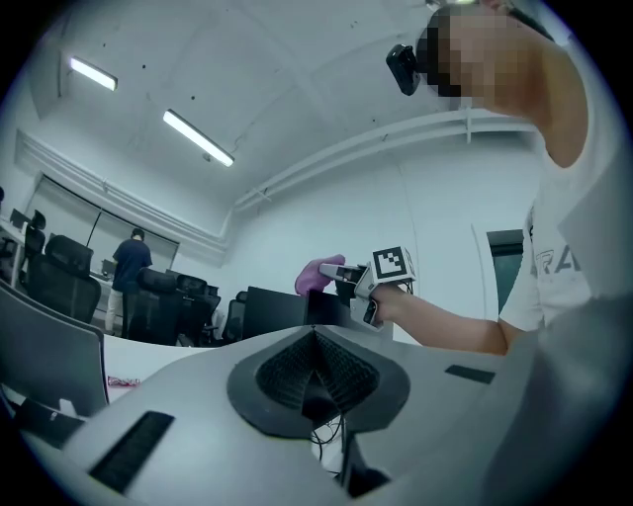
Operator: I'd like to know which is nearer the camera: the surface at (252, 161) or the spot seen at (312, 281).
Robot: Going with the spot seen at (312, 281).
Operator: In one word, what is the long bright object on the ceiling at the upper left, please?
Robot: Light
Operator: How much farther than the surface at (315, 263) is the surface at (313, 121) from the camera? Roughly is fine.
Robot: The surface at (313, 121) is farther by 1.3 m.
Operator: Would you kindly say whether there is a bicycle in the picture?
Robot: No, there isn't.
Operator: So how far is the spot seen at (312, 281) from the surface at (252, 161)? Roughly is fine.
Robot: I'd say 3.0 m.
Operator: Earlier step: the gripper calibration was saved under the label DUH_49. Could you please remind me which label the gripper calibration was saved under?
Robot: The gripper calibration was saved under the label DUH_49.
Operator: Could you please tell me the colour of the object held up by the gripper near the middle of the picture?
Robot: Purple or pinkish-purple
